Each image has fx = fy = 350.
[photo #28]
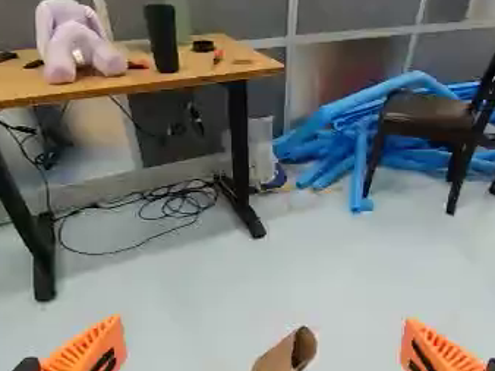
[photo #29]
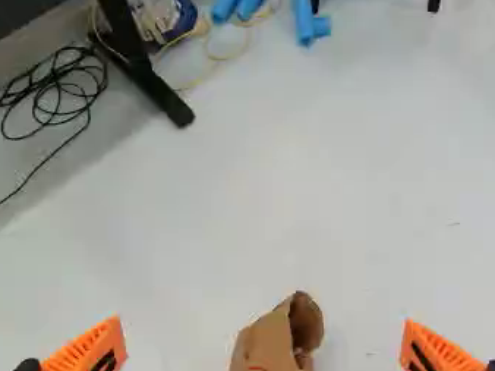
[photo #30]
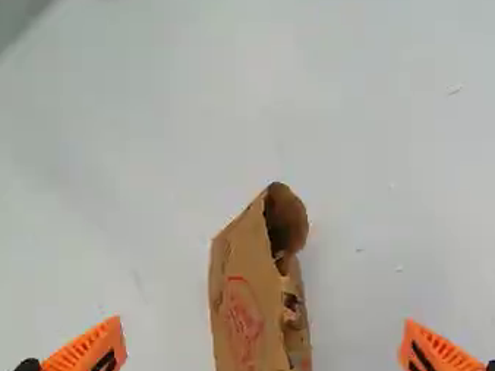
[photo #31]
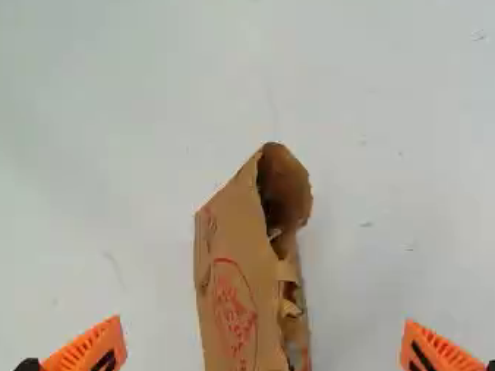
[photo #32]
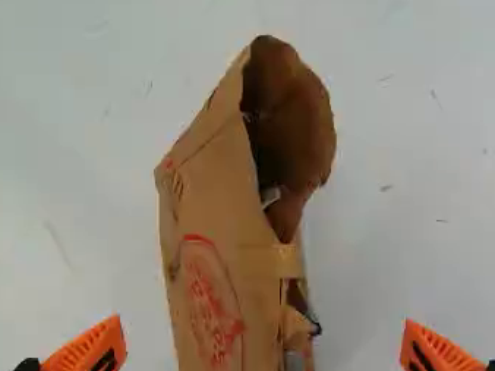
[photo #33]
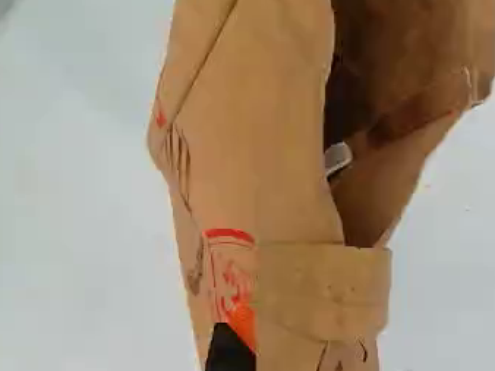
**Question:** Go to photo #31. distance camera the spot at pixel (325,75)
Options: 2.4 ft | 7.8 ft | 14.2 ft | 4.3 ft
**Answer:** 2.4 ft

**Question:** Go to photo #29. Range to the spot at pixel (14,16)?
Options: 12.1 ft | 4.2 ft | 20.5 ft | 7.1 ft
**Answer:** 4.2 ft

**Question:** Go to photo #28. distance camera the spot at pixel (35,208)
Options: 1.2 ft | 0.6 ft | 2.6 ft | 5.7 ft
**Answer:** 5.7 ft

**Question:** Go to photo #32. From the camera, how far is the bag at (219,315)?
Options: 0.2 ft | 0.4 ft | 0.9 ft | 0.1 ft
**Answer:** 0.9 ft

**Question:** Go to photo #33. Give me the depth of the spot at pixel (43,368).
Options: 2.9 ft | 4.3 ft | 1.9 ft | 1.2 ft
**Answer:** 2.9 ft

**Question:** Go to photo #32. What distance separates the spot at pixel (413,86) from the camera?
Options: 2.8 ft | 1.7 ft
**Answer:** 1.7 ft

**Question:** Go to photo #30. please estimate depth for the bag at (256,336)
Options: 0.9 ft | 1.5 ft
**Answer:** 1.5 ft

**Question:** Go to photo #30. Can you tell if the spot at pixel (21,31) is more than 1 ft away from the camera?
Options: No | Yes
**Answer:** Yes

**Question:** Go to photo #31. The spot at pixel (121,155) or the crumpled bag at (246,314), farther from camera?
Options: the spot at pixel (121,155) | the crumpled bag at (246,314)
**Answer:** the spot at pixel (121,155)

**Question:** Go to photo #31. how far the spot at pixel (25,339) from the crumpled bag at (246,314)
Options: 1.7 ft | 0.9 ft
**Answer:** 1.7 ft

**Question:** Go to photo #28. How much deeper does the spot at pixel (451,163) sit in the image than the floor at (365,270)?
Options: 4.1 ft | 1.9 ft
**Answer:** 1.9 ft

